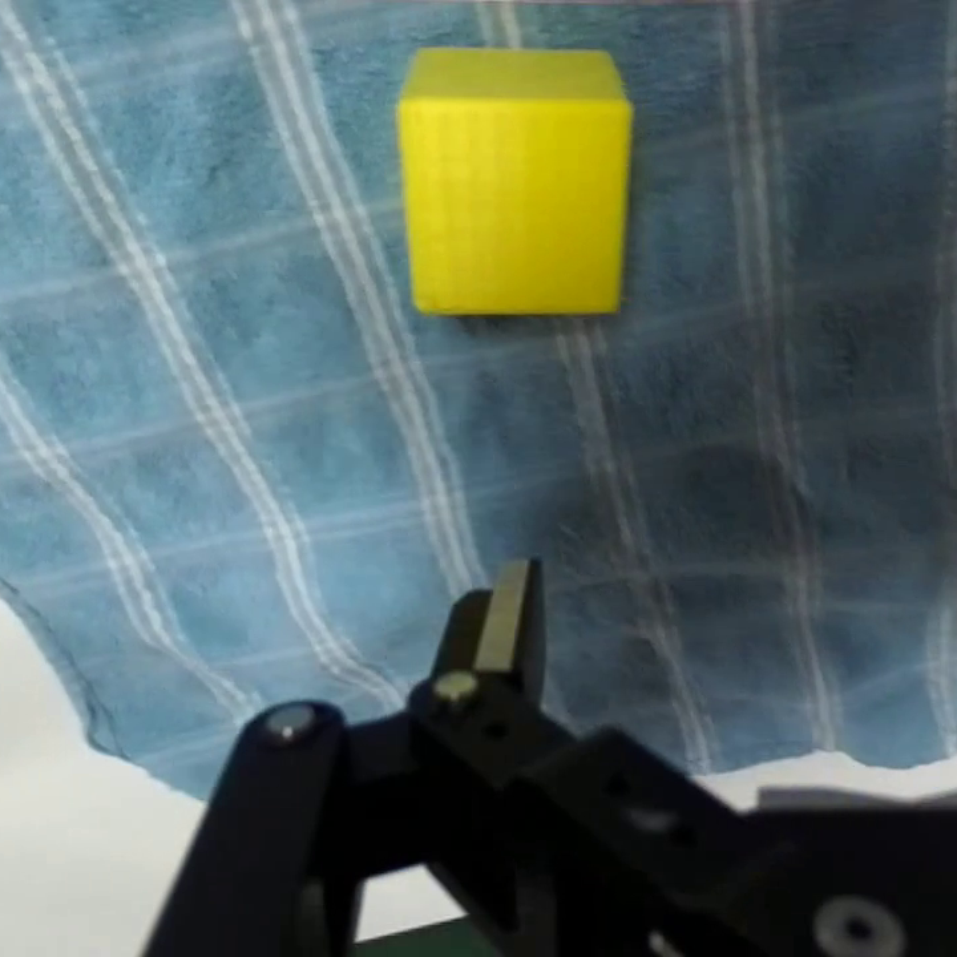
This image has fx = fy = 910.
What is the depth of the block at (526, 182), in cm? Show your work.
True span ≈ 5.0 cm
Endpoints: (402, 182), (629, 182)
Span in pixels = 629 - 402 = 227 px
Distance = focal length * true span / span in pixels = 910 * 5.0 / 227 = 20.0 cm
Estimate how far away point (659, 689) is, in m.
0.390
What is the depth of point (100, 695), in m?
0.362
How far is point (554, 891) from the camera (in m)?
0.092
